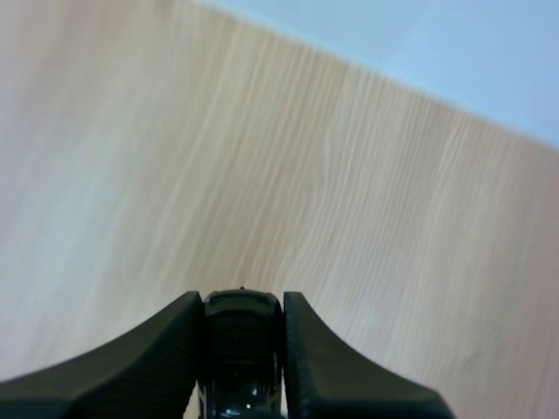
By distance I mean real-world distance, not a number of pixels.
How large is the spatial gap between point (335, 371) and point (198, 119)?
0.149m

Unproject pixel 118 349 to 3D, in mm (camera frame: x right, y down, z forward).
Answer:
(-35, 30, 73)

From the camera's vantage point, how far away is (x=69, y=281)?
6.67 inches

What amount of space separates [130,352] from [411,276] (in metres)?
0.157

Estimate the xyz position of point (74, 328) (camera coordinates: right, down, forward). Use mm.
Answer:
(-105, 59, 169)

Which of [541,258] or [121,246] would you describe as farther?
[541,258]

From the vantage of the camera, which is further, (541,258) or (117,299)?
(541,258)

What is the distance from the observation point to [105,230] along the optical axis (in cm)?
17.2

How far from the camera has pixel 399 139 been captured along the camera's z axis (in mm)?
188

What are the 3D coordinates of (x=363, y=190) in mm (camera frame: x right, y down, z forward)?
(45, -12, 186)

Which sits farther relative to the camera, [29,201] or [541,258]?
[541,258]

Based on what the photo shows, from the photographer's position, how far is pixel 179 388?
92 millimetres

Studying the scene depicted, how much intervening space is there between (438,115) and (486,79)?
3.7 centimetres

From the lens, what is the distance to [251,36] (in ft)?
0.589

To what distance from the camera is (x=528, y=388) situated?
196 millimetres

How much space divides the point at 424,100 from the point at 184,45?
0.441ft

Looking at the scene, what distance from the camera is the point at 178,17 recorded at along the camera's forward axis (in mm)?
176

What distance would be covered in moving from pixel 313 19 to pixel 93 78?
4.70 inches

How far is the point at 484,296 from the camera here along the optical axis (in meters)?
0.193

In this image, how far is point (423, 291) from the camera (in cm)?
18.9

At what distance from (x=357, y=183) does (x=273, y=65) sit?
0.257ft
